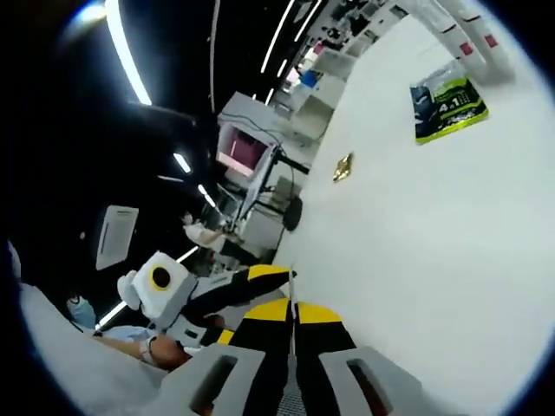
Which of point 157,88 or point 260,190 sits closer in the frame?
point 260,190

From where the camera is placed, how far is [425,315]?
10.1 cm

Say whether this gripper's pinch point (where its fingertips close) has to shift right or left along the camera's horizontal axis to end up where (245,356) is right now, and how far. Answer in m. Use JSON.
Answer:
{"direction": "left", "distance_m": 0.027}

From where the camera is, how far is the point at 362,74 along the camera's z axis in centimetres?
49.9

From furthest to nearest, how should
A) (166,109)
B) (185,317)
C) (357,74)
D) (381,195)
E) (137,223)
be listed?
(137,223), (357,74), (166,109), (381,195), (185,317)

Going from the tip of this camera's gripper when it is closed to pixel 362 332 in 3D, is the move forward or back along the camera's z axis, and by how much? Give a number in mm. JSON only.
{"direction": "forward", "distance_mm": 24}

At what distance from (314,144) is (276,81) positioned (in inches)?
118.70

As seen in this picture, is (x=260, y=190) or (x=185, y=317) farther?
(x=260, y=190)

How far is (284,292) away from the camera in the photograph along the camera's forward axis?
0.373m

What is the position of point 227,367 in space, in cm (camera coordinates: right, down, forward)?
(-2.2, 5.4, 4.7)

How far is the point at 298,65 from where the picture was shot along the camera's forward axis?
4.053m

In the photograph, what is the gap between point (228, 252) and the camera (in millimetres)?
2237

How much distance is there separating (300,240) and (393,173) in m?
0.253

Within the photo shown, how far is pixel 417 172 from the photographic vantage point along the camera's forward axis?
171mm

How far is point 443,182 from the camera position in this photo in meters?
0.132

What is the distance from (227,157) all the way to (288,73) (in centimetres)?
529.4

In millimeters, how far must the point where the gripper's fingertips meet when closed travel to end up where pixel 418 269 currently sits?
105

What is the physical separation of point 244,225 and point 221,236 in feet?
1.837

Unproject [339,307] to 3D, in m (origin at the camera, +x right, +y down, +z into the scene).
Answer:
(0.062, 0.112, 0.203)

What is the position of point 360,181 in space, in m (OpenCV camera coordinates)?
(0.117, -0.059, 0.283)

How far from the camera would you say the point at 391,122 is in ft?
0.822

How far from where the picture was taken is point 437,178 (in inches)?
5.54

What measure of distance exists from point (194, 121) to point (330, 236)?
55.0 cm

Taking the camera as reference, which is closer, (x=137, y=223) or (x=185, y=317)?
(x=185, y=317)

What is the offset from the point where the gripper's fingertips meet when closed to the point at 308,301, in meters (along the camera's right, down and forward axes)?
(0.019, 0.079, 0.144)

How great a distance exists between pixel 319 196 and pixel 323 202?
0.112 feet

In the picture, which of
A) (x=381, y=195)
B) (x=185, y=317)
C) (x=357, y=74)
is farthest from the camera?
(x=357, y=74)
